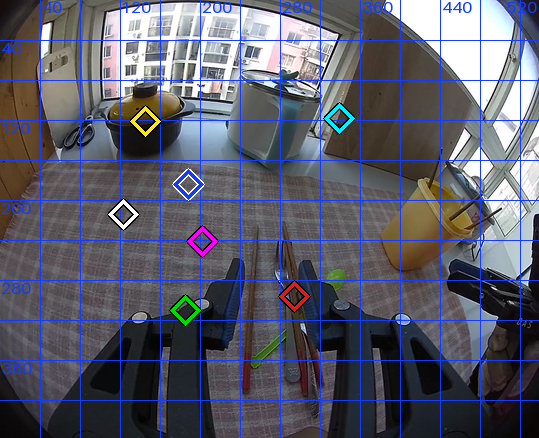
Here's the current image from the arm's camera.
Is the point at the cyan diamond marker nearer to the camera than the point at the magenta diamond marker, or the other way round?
The point at the magenta diamond marker
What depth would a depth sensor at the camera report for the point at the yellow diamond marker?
Around 10.7 inches
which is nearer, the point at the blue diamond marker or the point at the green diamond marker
The point at the green diamond marker
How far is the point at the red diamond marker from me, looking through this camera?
Around 9.0 inches
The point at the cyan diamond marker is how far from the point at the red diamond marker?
Around 16.4 inches
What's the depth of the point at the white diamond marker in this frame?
Around 9.4 inches
